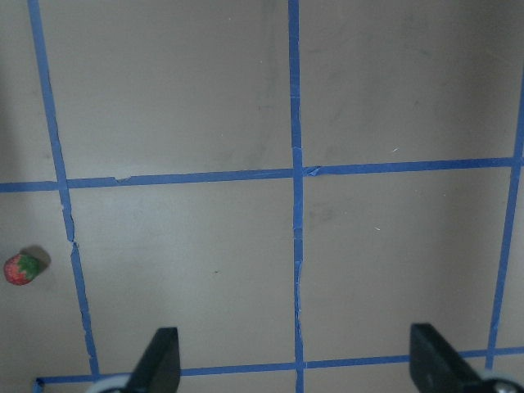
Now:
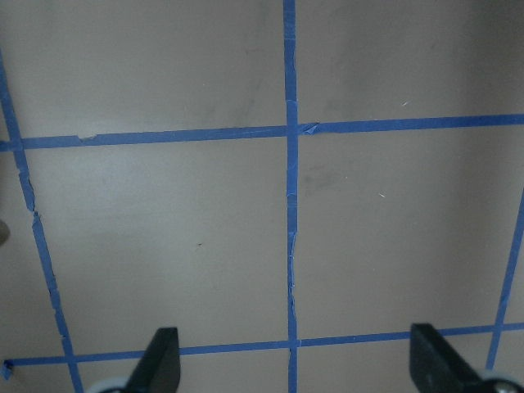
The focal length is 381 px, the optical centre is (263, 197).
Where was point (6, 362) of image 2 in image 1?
[38, 379]
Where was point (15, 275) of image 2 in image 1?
[52, 299]
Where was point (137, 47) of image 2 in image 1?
[167, 104]
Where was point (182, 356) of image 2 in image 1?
[196, 375]
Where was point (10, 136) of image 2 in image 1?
[57, 177]
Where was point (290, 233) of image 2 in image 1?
[296, 262]
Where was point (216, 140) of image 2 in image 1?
[232, 181]
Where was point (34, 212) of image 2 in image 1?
[73, 242]
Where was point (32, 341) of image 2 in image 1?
[63, 360]
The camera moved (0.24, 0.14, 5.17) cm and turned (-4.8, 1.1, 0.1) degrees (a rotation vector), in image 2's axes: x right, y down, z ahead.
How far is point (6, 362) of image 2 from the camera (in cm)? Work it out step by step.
In image 1: (38, 379)
Lens distortion: small
Corrected for the turn = (38, 379) rotated by (4.8, -1.1, -0.1) degrees = (37, 343)
Disparity in x = 37 - 6 = 31 px
Pixels from centre = 37 - 263 = -226 px
Depth = (focal length * move right - pixels from centre * move ahead) / disparity = (381 * 0.24 - (-226) * 5.17) / 31 = (91.44 - (-1168.42)) / 31 = 1259.86 / 31 = 40.6 cm
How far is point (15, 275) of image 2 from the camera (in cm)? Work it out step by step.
In image 1: (52, 299)
Lens distortion: small
Corrected for the turn = (52, 299) rotated by (4.8, -1.1, -0.1) degrees = (47, 267)
Disparity in x = 47 - 15 = 32 px
Pixels from centre = 47 - 263 = -216 px
Depth = (focal length * move right - pixels from centre * move ahead) / disparity = (381 * 0.24 - (-216) * 5.17) / 32 = (91.44 - (-1116.72)) / 32 = 1208.16 / 32 = 37.8 cm
